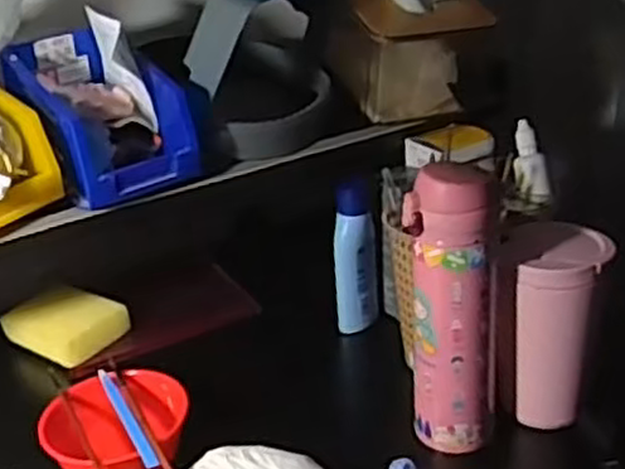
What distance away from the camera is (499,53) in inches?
47.03

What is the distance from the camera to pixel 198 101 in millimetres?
719

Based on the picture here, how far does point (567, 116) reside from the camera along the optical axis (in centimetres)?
113.8

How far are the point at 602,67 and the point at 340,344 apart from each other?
0.53m

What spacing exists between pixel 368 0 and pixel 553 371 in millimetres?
398

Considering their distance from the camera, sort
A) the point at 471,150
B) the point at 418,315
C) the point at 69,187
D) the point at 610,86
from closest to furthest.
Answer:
the point at 418,315, the point at 69,187, the point at 471,150, the point at 610,86

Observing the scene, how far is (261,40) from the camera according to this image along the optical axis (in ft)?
2.91

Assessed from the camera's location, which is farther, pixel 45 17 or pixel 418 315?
pixel 45 17

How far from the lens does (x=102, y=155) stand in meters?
0.67

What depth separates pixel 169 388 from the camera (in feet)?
2.18

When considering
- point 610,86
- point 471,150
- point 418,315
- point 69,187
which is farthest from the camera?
point 610,86

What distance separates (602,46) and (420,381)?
23.89 inches

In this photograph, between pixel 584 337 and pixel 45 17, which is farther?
pixel 45 17

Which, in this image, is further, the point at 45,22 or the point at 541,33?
the point at 541,33

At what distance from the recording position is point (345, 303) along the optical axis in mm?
806

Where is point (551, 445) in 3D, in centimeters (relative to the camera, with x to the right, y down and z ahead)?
(19.1, 16.9, 67.6)

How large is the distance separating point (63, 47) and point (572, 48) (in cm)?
66.2

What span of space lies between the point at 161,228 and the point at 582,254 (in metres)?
0.43

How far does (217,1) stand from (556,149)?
648 millimetres

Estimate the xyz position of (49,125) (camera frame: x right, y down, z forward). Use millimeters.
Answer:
(-209, -87, 673)

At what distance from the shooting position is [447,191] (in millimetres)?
575

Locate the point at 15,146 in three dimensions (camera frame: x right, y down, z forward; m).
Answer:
(-0.228, -0.067, 0.648)

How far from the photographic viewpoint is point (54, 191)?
65.8cm
